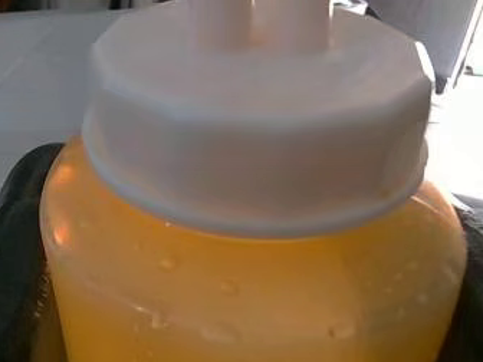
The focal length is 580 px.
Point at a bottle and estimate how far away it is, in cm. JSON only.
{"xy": [196, 279], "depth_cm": 5.7}
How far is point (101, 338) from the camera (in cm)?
6.1
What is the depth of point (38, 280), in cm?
6.2
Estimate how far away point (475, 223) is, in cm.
7.1
